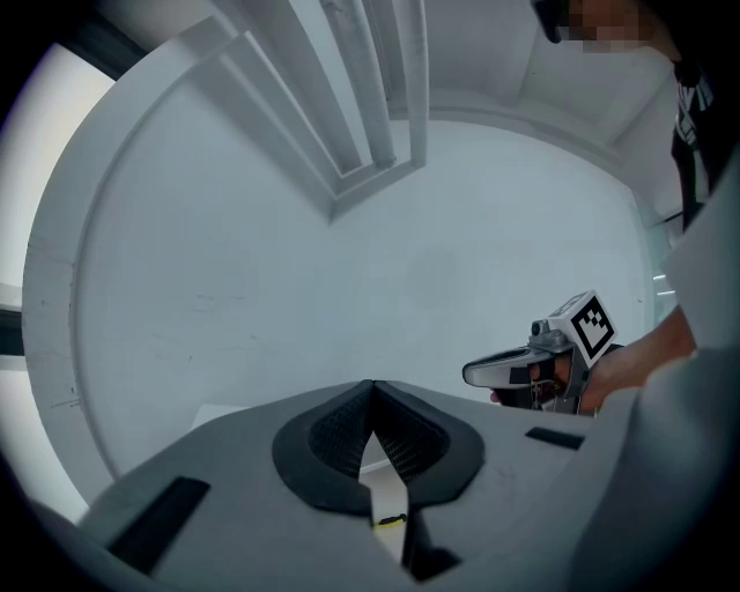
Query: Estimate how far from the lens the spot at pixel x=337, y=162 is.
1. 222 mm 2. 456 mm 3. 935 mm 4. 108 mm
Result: 3. 935 mm
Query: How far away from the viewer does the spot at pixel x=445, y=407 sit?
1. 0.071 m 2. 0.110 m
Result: 1. 0.071 m
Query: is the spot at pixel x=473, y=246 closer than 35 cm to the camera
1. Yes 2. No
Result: 2. No
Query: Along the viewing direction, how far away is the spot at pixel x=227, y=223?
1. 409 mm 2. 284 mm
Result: 1. 409 mm
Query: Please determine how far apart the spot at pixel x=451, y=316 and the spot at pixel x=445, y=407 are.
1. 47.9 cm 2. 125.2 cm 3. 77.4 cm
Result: 3. 77.4 cm
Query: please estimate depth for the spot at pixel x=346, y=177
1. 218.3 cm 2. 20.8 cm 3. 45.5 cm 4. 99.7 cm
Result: 4. 99.7 cm
